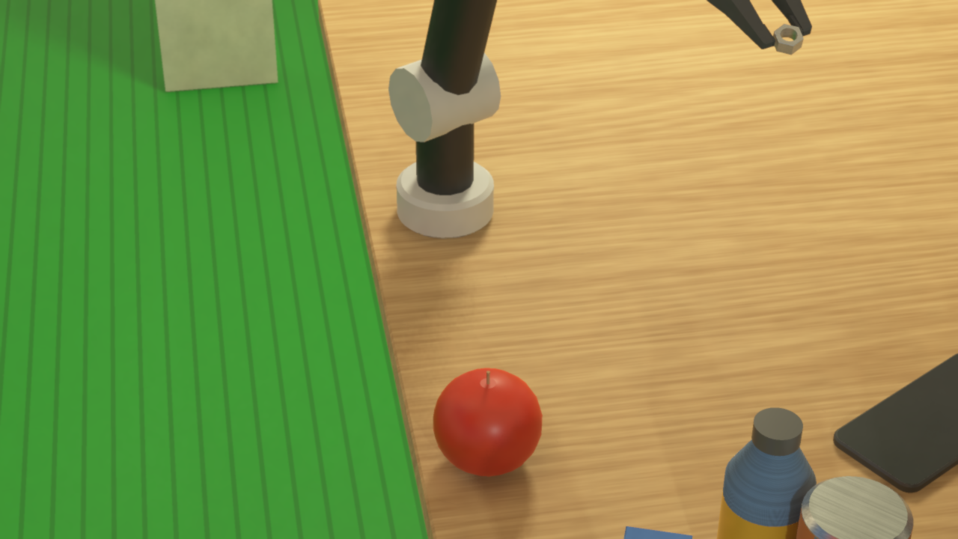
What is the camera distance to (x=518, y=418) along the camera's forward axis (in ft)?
3.911

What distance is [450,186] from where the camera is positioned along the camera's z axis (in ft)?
4.761

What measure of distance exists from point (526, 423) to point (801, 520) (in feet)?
0.760

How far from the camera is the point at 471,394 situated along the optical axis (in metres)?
1.195

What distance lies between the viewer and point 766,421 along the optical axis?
1.057 metres

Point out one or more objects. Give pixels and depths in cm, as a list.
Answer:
- nut (786, 45): 105.3 cm

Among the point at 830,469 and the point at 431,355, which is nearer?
the point at 830,469

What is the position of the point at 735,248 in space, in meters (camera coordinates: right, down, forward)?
(0.216, -0.017, 1.457)

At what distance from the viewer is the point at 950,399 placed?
128.9cm

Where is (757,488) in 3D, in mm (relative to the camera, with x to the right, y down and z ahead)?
(170, 134, 1060)

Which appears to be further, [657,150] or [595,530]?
[657,150]

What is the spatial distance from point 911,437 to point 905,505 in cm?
22.8

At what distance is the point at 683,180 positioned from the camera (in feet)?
5.057

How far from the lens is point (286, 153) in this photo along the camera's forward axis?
290.7cm

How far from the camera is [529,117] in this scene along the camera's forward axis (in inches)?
63.99

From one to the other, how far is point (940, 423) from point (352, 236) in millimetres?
1553

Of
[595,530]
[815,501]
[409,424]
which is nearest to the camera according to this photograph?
[815,501]

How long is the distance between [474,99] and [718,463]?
1.203 feet
